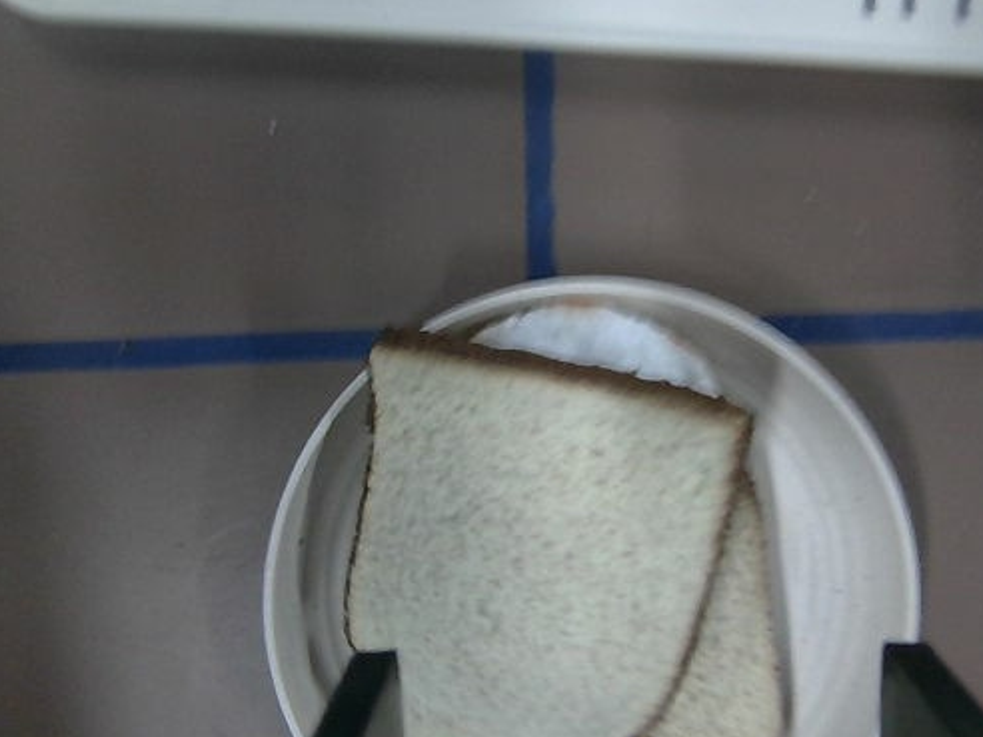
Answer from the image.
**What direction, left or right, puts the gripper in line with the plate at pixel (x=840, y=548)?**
Right.

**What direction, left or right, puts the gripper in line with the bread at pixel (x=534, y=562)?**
Left.

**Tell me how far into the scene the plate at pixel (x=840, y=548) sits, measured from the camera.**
Approximately 29.3 centimeters.

